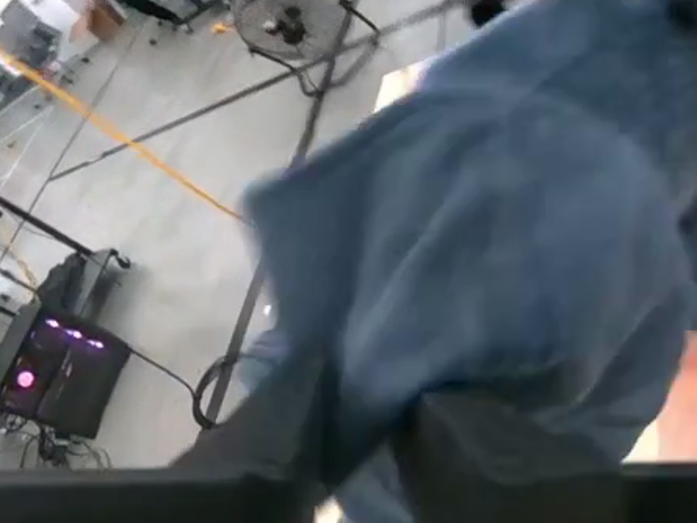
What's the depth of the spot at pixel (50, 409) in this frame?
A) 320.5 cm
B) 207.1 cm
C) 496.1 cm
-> B
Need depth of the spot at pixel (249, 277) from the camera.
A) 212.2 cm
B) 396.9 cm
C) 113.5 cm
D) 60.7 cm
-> A
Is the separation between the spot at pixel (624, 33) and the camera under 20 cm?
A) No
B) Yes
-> B
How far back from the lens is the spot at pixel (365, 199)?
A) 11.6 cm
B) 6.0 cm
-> A
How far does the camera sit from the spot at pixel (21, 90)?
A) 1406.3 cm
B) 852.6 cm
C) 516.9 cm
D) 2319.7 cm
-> C
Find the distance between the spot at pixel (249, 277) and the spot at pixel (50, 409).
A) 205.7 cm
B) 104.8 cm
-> B
